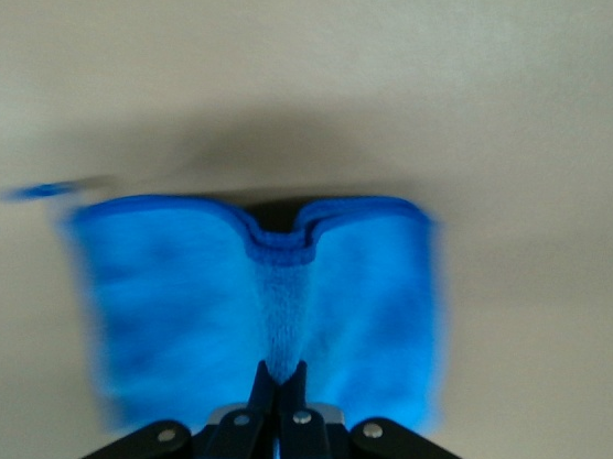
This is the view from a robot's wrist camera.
How far back from the lens is the surface at column 301, row 173? It's about 21.0 cm away.
How much distance separates the camera from the surface at column 369, row 160? 20.6 cm from the camera.
Is the camera more than 30 cm away from the surface at column 83, row 373? No
How far into the scene is the surface at column 421, row 443, counting from the camera? Maybe 10.4 cm.
I'd like the distance from the camera to the surface at column 523, row 321. That's 22.4 cm.
Camera distance of the surface at column 2, row 50? About 19.9 cm.
What's the distance to the surface at column 406, row 309 from the camera position? Around 19.9 cm.
